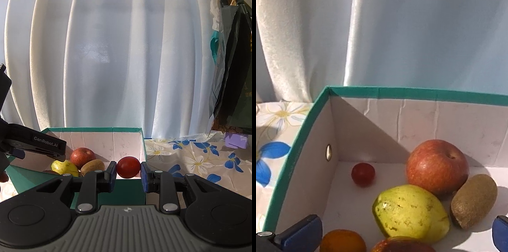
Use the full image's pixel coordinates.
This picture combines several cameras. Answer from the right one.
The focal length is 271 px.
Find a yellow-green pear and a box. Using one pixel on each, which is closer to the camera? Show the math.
Yellow-green pear: pixel (411, 210), depth ≈ 22.2 cm
Box: pixel (481, 99), depth ≈ 27.5 cm
Comparison: 22.2 < 27.5
Closer to the camera: yellow-green pear
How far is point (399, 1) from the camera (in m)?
0.317
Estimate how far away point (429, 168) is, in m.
0.266
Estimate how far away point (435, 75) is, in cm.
41.8
